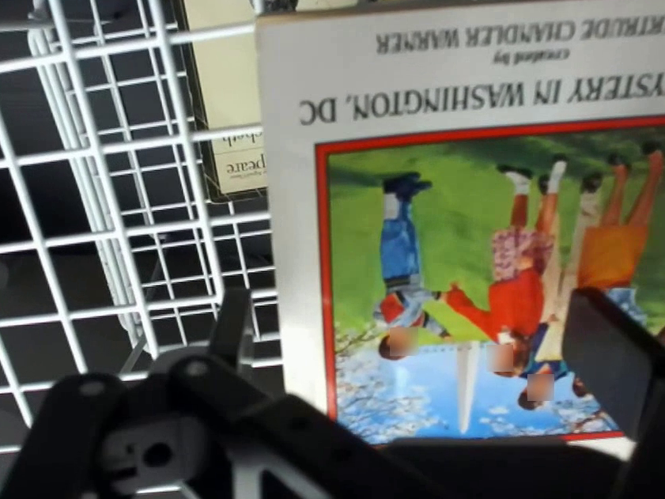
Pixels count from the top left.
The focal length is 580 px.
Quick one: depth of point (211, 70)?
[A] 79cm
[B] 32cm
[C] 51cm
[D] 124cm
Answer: B
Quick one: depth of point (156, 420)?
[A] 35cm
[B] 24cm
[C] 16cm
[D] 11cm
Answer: D
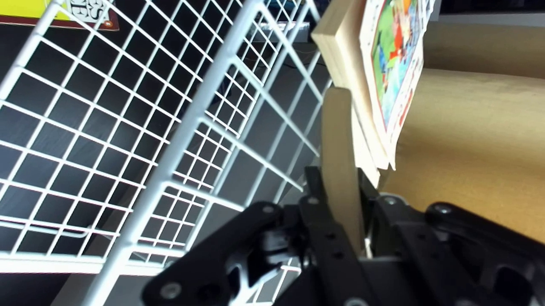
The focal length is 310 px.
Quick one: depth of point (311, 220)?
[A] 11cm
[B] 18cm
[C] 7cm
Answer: A
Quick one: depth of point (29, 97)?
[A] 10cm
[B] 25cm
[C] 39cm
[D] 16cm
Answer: C
